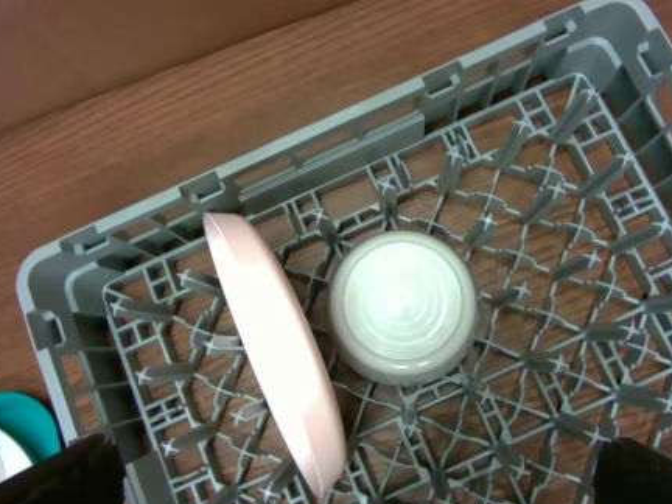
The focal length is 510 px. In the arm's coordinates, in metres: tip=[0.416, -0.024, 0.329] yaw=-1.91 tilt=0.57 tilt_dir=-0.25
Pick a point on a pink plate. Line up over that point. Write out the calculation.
Pink plate: at (277, 350)
Where the gripper would land: (381, 381)
Error right in the picture ≈ -0.047 m
Error up in the picture ≈ 0.021 m
Picture right, in the arm's axes = (cos(yaw), sin(yaw)) = (cos(-1.91), sin(-1.91)) = (-0.333, -0.943)
Picture up, in the arm's axes = (-sin(yaw), cos(yaw)) = (0.943, -0.333)
Move = error right × picture right + error up × picture up = -0.047 × (-0.333, -0.943) + 0.021 × (0.943, -0.333) = (0.035, 0.037) m
Goal = tip + move = (0.416, -0.024) + (0.035, 0.037) = (0.451, 0.013) m
Length of the move = √(0.035² + 0.037²) = 0.051 m
Lined up already (within 0.02 m)? 0.051 ≥ 0.02, so no
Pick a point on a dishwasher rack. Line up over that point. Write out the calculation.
Dishwasher rack: at (610, 388)
Where the gripper would land: (381, 381)
Error right in the picture ≈ 0.180 m
Error up in the picture ≈ -0.008 m
Picture right, in the arm's axes = (cos(yaw), sin(yaw)) = (cos(-1.91), sin(-1.91)) = (-0.333, -0.943)
Picture up, in the arm's axes = (-sin(yaw), cos(yaw)) = (0.943, -0.333)
Move = error right × picture right + error up × picture up = 0.180 × (-0.333, -0.943) + (-0.008) × (0.943, -0.333) = (-0.067, -0.167) m
Goal = tip + move = (0.416, -0.024) + (-0.067, -0.167) = (0.349, -0.191) m
Length of the move = √((-0.067)² + (-0.167)²) = 0.180 m
Lined up already (within 0.02 m)? 0.180 ≥ 0.02, so no
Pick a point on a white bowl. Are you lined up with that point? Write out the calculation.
White bowl: at (403, 308)
Where the gripper would land: (381, 381)
Error right in the picture ≈ 0.016 m
Error up in the picture ≈ 0.049 m
Picture right, in the arm's axes = (cos(yaw), sin(yaw)) = (cos(-1.91), sin(-1.91)) = (-0.333, -0.943)
Picture up, in the arm's axes = (-sin(yaw), cos(yaw)) = (0.943, -0.333)
Move = error right × picture right + error up × picture up = 0.016 × (-0.333, -0.943) + 0.049 × (0.943, -0.333) = (0.041, -0.031) m
Goal = tip + move = (0.416, -0.024) + (0.041, -0.031) = (0.457, -0.055) m
Length of the move = √(0.041² + (-0.031)²) = 0.051 m
Lined up (within 0.02 m)? 0.051 ≥ 0.02, so no
